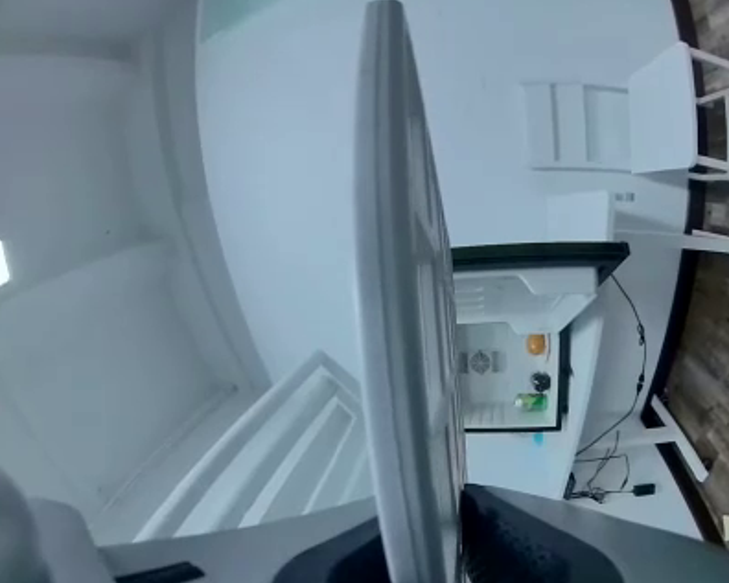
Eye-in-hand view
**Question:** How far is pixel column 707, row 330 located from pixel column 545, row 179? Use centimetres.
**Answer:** 99

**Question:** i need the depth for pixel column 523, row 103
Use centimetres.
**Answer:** 91

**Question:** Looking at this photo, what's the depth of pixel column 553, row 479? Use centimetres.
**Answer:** 75

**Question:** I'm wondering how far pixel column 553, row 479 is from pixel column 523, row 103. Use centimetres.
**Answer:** 153

